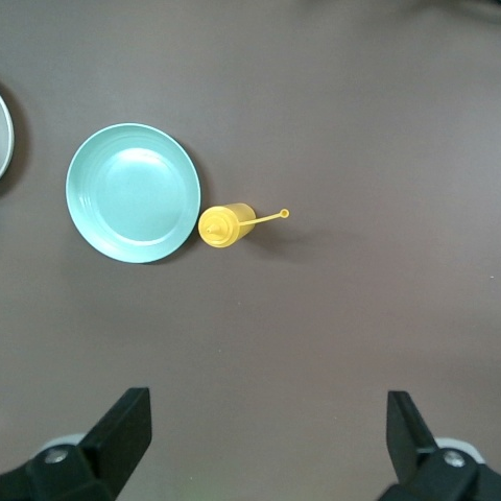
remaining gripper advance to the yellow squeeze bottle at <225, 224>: 30 centimeters
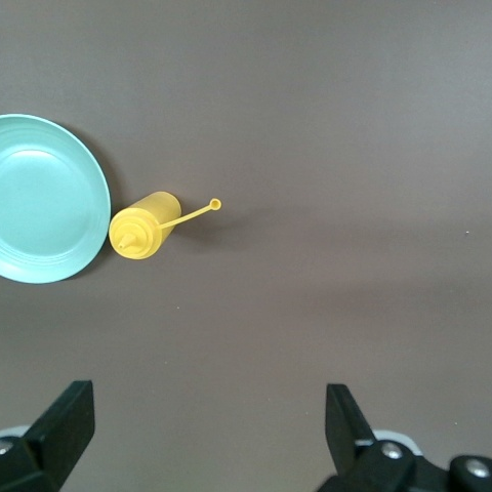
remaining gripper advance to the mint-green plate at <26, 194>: 33 centimeters
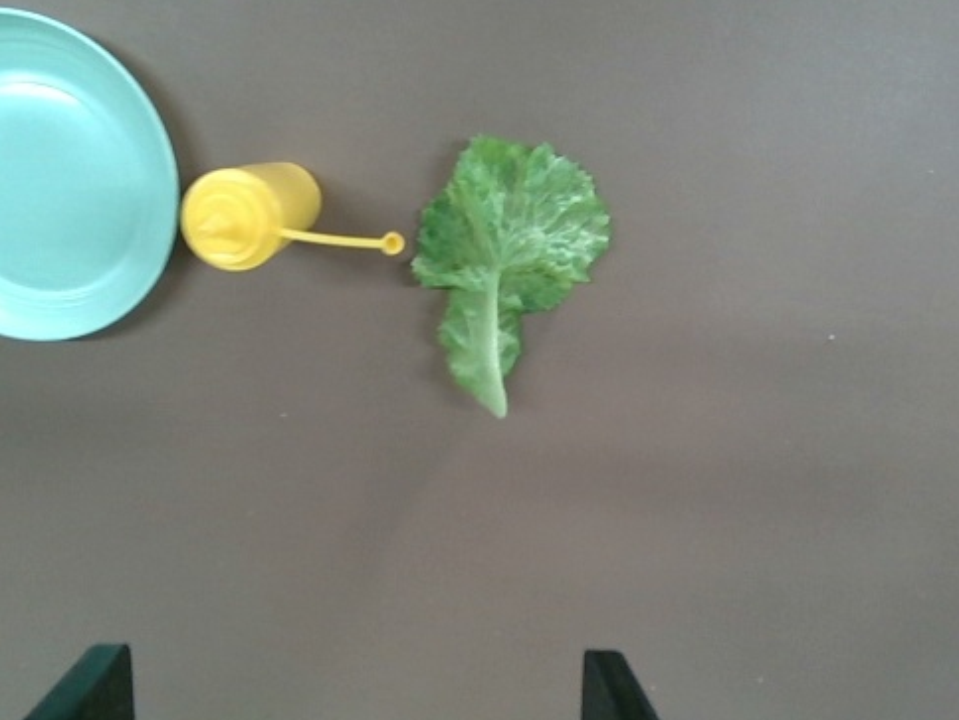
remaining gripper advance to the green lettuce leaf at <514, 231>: 33 centimeters
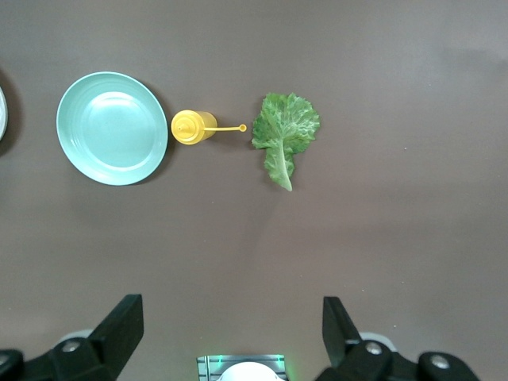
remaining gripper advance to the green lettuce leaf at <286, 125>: 40 centimeters
